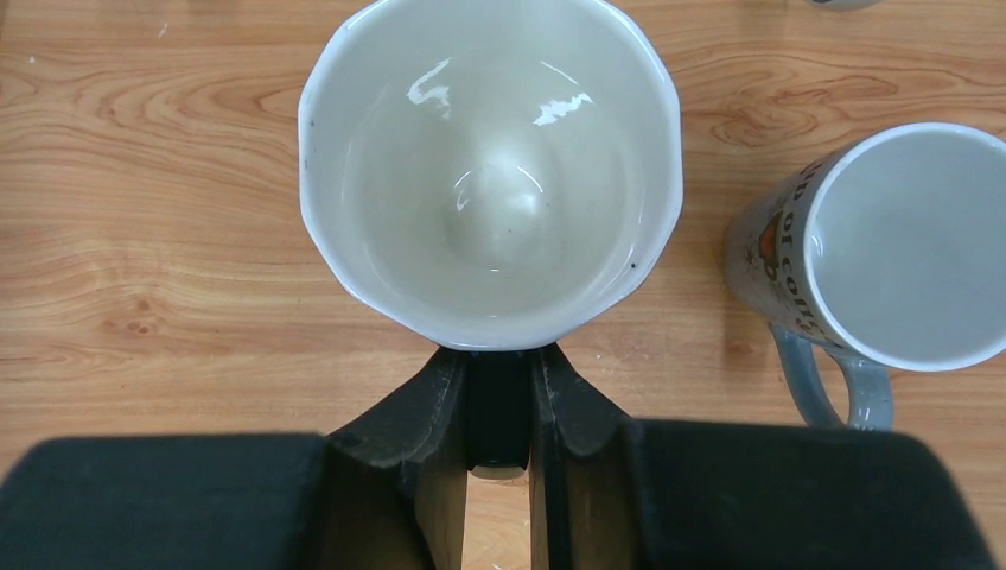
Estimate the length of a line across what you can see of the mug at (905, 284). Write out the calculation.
Real span ≈ 6.7 cm
Opposite edges: (831, 153), (954, 368)
Span in pixels = √((954 - 831)² + (368 - 153)²) = 248 px
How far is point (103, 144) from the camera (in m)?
0.237
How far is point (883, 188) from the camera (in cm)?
17.3
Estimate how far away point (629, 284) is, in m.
0.108
